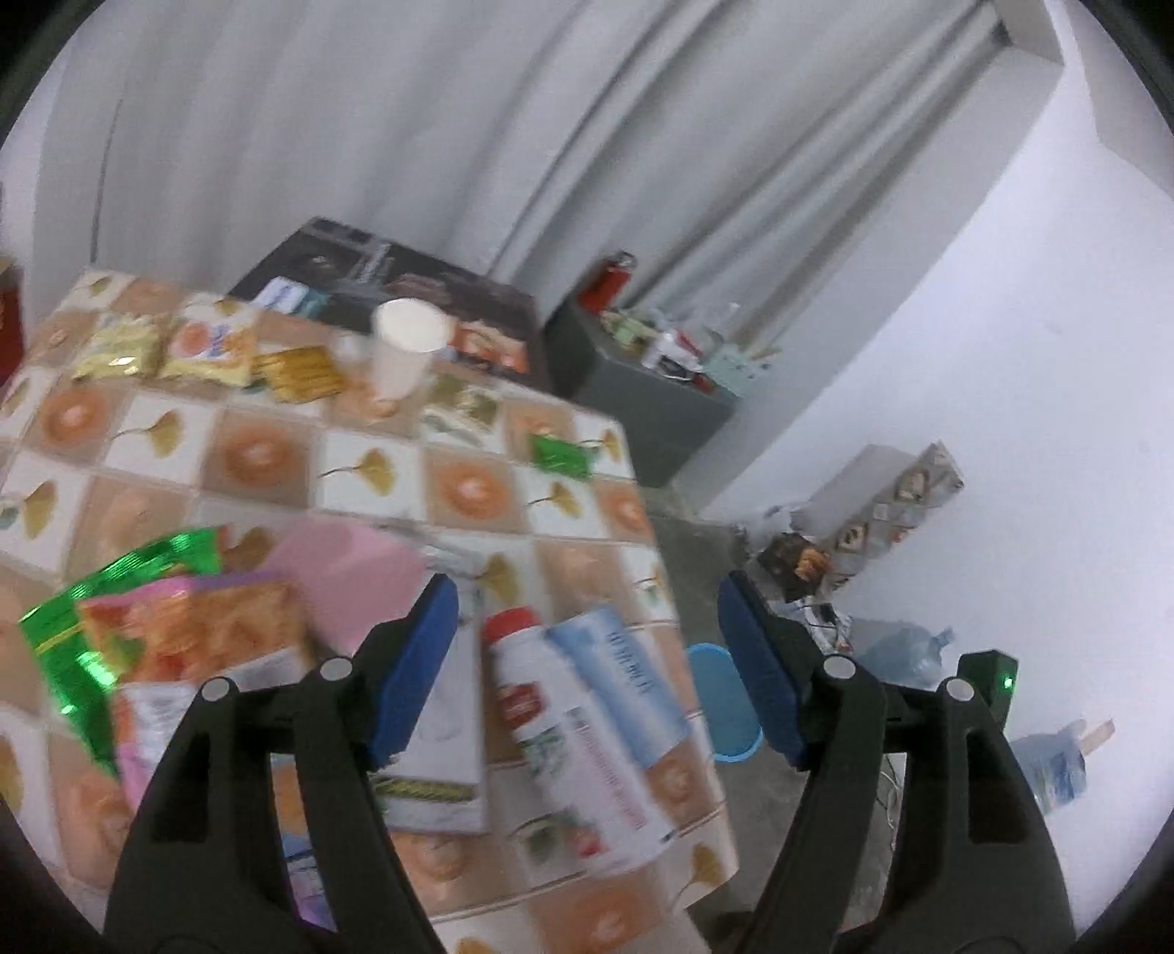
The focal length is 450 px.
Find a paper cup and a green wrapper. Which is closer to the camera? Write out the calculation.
Paper cup: at (409, 329), depth ≈ 37.5 cm
Green wrapper: at (564, 459), depth ≈ 49.1 cm
Compare the depths: 37.5 < 49.1
Closer to the camera: paper cup
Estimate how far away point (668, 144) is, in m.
0.807
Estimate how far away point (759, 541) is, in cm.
161.0
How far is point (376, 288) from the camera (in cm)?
63.9
